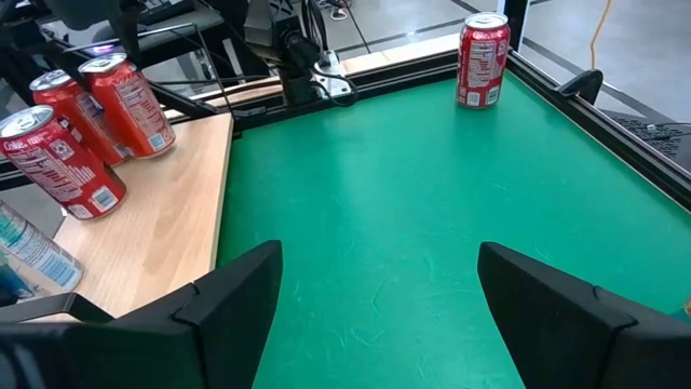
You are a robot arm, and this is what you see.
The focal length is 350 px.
Quick one: depth of the point at (164,23)? No need to be exact.
871 millimetres
Please tell me whether the point at (377,201) or the point at (437,252) is farther from the camera.
The point at (377,201)
Estimate the distance from the camera to the point at (236,232). No need to be exact.
432 millimetres
